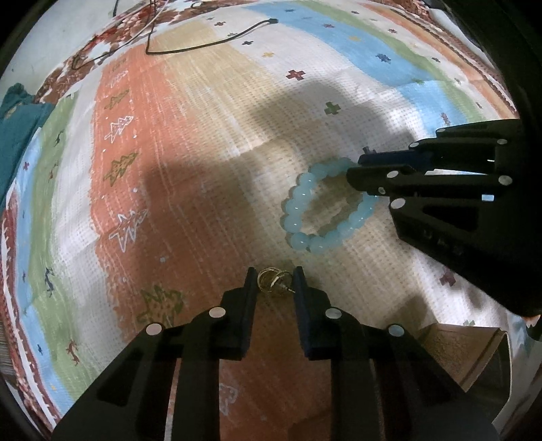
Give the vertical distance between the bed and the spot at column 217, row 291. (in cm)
0.0 centimeters
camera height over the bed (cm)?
12.5 centimeters
